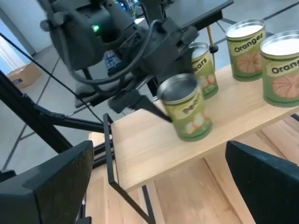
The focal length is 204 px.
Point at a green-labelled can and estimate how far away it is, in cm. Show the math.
Position in the image: (186, 115)
Endpoints: (172, 76), (202, 138)
Span in pixels = √((202 − 172)² + (138 − 76)²) = 69 px
Actual span ≈ 11.9 cm
Distance from the camera = focal length × actual span / span in pixels = 204 × 11.9 / 69 = 35.2 cm
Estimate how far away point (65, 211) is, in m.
0.076
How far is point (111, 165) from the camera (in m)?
0.345
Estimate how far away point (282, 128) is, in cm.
46.7
